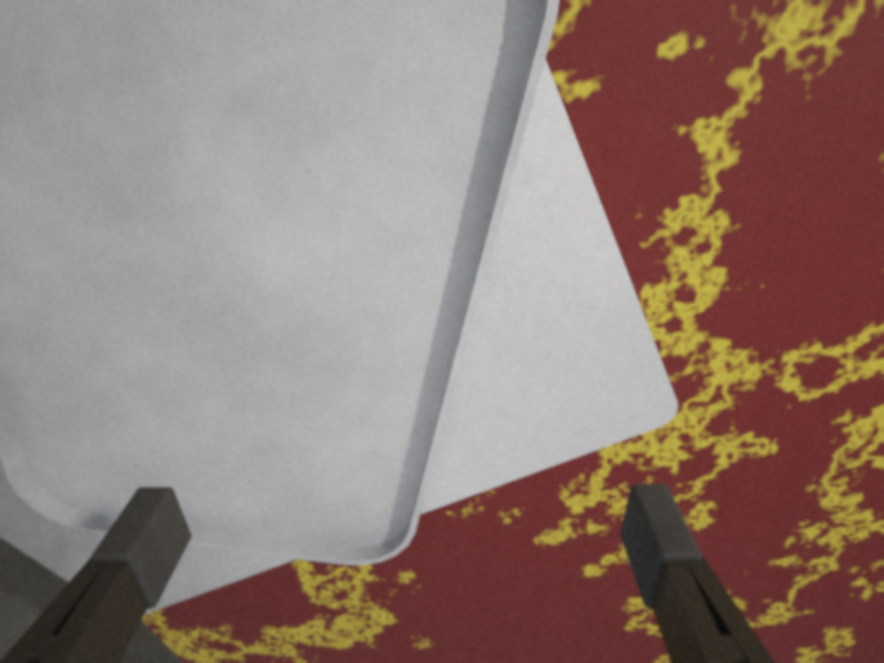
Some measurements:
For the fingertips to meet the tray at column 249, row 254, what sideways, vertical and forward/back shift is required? Left by 7.1 centimeters, up by 0.4 centimeters and forward by 12.5 centimeters.
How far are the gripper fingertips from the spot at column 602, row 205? 15.0 centimeters.
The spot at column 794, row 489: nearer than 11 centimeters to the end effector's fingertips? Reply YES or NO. NO.
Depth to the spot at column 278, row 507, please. 28.4 centimeters.
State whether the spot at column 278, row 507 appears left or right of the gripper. Left.
